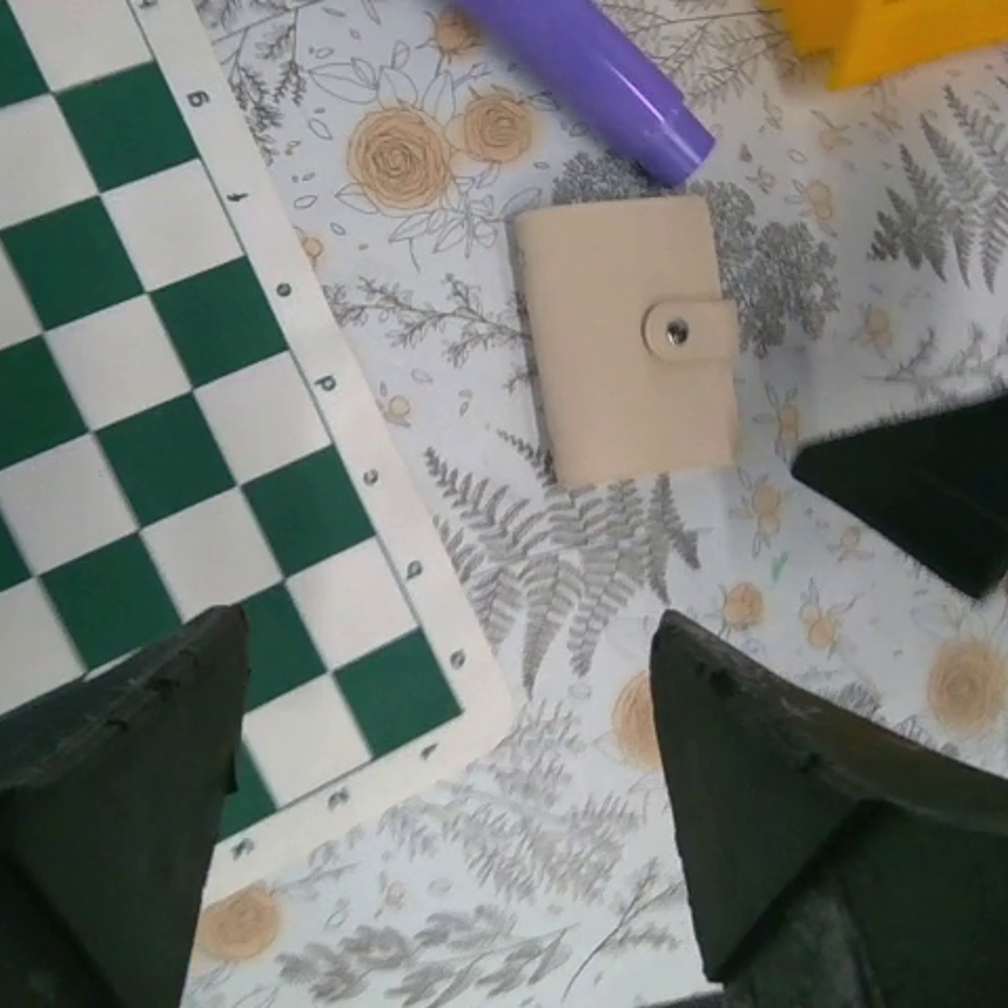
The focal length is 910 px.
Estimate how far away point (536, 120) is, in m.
0.347
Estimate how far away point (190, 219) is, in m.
0.315
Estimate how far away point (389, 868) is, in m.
0.330
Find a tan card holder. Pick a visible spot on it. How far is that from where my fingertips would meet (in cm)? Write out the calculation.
Where the fingertips would meet: pixel (442, 627), depth: about 14.9 cm
Tan card holder: pixel (626, 309), depth: about 33.6 cm
Ahead = object depth - fingertip depth = 33.6 - 14.9 = 18.7 cm
Right of the fingertips: about 6.6 cm
Down from the fingertips: about -9.5 cm
Total distance = sqrt(ahead^2 + right^2 + down^2) = sqrt(18.7^2 + 6.6^2 + (-9.5)^2) = 22.0 cm
